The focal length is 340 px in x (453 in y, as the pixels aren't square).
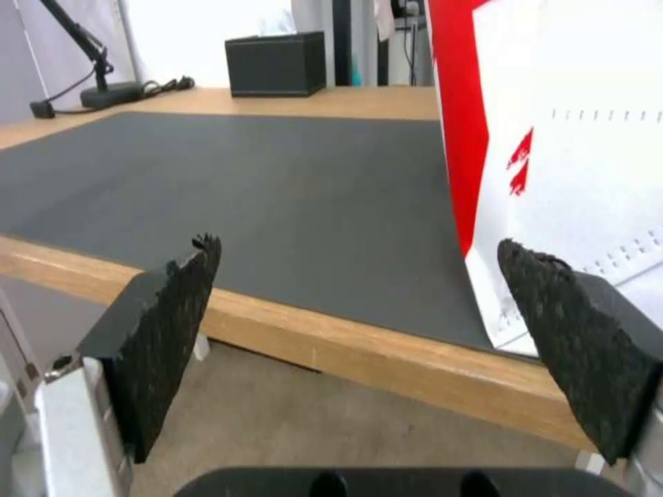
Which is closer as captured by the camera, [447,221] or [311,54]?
[447,221]

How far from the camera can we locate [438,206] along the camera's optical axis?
1.076 ft

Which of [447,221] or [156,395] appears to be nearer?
[156,395]

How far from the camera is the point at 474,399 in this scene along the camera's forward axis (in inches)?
8.00

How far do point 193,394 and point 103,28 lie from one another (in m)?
0.930

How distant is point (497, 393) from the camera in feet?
0.643

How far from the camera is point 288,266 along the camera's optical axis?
0.885 ft

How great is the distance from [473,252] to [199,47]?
0.929m

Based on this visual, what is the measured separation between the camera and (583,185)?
6.44 inches

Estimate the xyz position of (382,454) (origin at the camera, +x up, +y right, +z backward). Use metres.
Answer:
(-0.490, 0.161, -1.060)

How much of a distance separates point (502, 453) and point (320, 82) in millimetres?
998

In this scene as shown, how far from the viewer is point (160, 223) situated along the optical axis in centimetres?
33.4

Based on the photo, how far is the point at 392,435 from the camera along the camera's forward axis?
1107mm

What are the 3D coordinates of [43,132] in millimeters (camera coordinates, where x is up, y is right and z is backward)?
(170, -559, -645)

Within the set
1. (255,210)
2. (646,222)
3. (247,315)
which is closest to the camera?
(646,222)

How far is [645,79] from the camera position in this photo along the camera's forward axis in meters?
0.143

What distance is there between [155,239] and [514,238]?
0.295 m

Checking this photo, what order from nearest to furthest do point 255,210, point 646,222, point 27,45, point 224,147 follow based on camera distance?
point 646,222 → point 255,210 → point 224,147 → point 27,45

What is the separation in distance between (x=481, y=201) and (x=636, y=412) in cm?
13.1

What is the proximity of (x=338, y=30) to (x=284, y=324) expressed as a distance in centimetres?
83.0

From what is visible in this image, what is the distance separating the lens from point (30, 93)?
104.7cm

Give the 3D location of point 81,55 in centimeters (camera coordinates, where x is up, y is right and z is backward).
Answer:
(44.0, -76.1, -101.0)

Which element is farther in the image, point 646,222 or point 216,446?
point 216,446
